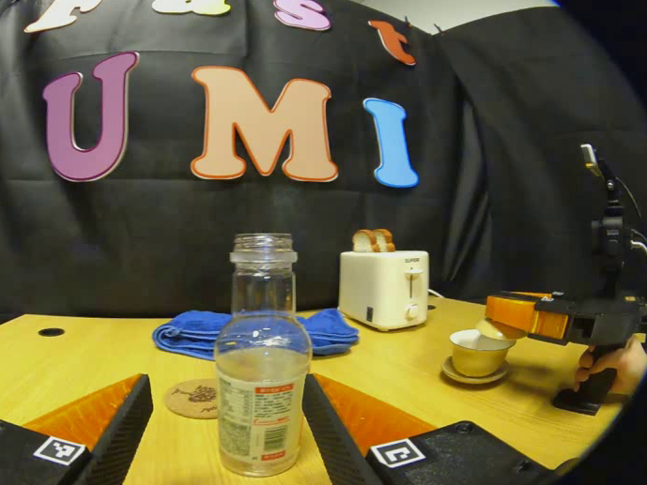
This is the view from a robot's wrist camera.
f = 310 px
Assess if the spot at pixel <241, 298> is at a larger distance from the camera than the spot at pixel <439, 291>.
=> No.
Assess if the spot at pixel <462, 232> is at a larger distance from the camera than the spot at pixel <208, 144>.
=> Yes.
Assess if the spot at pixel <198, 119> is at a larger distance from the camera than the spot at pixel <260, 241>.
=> Yes.
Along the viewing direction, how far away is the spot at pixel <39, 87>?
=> ~37.4 cm.
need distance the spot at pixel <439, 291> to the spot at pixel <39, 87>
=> ~129.6 cm.
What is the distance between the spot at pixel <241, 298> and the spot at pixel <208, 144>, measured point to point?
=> ~50.9 cm.
